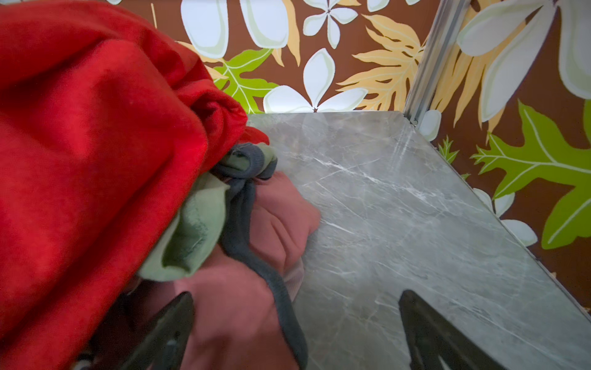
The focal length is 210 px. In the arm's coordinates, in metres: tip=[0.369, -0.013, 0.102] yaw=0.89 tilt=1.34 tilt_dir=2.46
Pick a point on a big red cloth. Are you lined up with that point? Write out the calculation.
Big red cloth: at (80, 144)
Going straight down, the gripper lands at: (293, 326)
Offset right in the picture ≈ -0.066 m
Offset up in the picture ≈ 0.018 m
Picture right, in the arm's axes = (cos(yaw), sin(yaw)) = (cos(0.89), sin(0.89)) = (0.629, 0.777)
Picture up, in the arm's axes = (-sin(yaw), cos(yaw)) = (-0.777, 0.629)
Move = offset right × picture right + offset up × picture up = -0.066 × (0.629, 0.777) + 0.018 × (-0.777, 0.629) = (-0.056, -0.040) m
Goal = tip + move = (0.369, -0.013) + (-0.056, -0.040) = (0.313, -0.053) m
Length of the move = √((-0.056)² + (-0.040)²) = 0.069 m
Lined up (within 0.02 m)? 0.069 ≥ 0.02, so no
